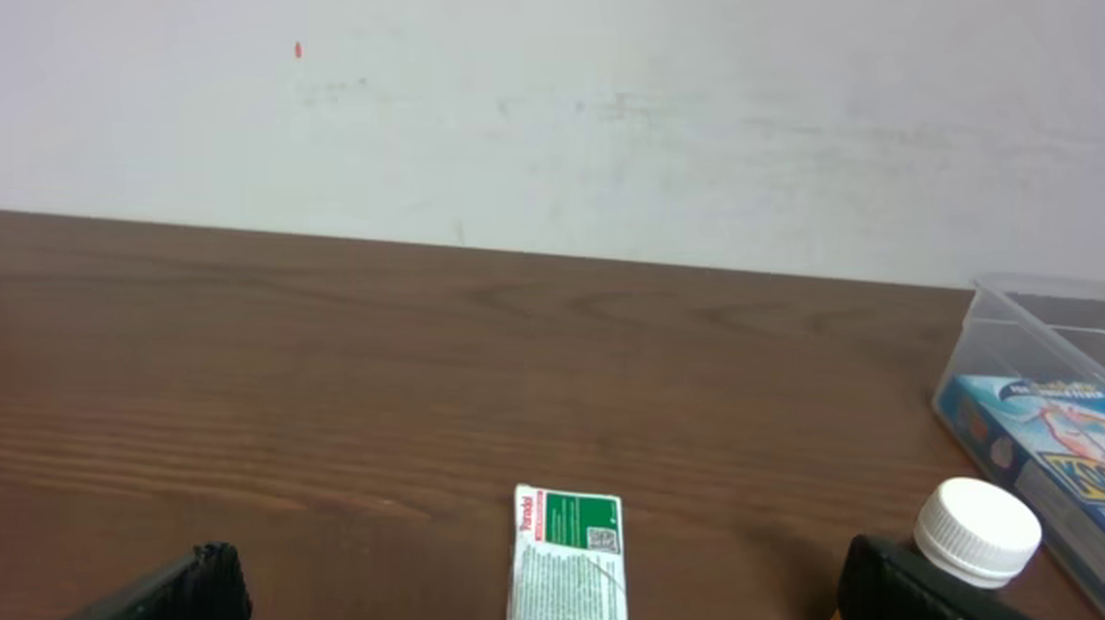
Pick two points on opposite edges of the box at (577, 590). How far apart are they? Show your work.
Physical size ~ 4.8 cm
Opposite edges: (510, 590), (626, 590)
Apparent size = 626 - 510 = 116 px
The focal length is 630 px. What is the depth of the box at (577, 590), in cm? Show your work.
Depth = focal length * physical size / apparent size = 630 * 4.8 / 116 = 26.1 cm
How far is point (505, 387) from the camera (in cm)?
42.8
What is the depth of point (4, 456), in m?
0.336
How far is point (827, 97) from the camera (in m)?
0.531
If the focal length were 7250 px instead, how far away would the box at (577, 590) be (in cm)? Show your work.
Depth = focal length * physical size / apparent size = 7250 * 4.8 / 116 = 300.0 cm
